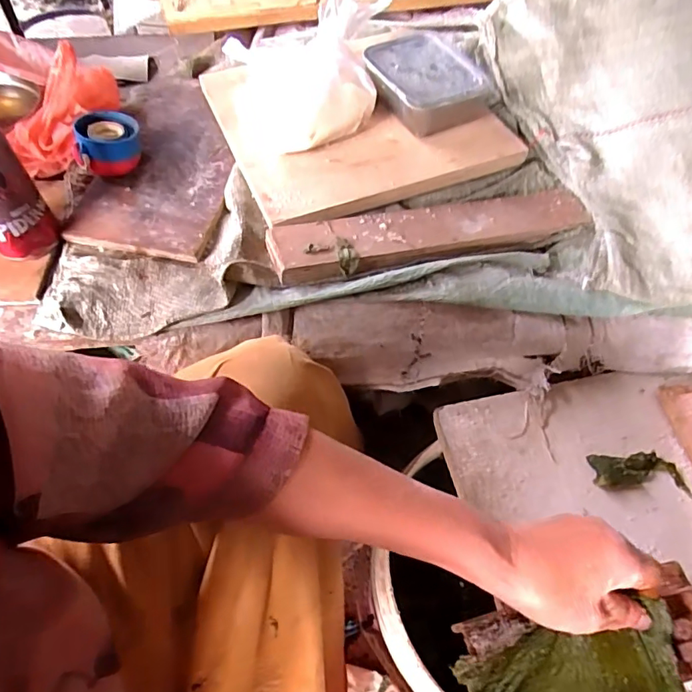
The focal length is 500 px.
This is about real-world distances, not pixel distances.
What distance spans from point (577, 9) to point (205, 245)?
0.558 metres

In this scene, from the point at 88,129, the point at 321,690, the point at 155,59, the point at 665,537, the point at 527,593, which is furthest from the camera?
the point at 155,59

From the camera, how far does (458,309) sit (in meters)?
0.502

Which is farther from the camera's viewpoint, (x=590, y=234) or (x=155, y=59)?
(x=155, y=59)

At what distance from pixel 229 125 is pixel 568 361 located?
0.475 meters

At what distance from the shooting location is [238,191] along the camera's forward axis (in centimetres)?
54.3

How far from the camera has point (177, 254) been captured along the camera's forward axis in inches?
20.63

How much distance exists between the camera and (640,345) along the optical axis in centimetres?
56.2

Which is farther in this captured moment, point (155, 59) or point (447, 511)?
point (155, 59)

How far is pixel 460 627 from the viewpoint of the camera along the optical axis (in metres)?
0.399

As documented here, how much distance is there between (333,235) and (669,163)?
1.250ft

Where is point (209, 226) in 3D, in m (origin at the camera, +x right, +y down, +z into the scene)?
(-0.149, -0.130, 0.544)

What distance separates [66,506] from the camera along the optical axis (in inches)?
9.72

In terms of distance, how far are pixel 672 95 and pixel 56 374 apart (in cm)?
67.2

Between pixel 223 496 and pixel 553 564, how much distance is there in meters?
0.207

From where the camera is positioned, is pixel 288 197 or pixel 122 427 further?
pixel 288 197

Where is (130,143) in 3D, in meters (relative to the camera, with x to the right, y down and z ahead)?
(-0.240, -0.226, 0.556)

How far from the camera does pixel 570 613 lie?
302 mm

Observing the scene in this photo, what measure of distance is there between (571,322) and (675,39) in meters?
0.368

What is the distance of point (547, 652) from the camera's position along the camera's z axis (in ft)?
1.161

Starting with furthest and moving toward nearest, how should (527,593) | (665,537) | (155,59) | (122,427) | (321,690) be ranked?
(155,59) → (665,537) → (321,690) → (527,593) → (122,427)

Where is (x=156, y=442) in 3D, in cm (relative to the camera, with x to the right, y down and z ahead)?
(-10.4, 5.3, 27.2)

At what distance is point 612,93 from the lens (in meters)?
0.594
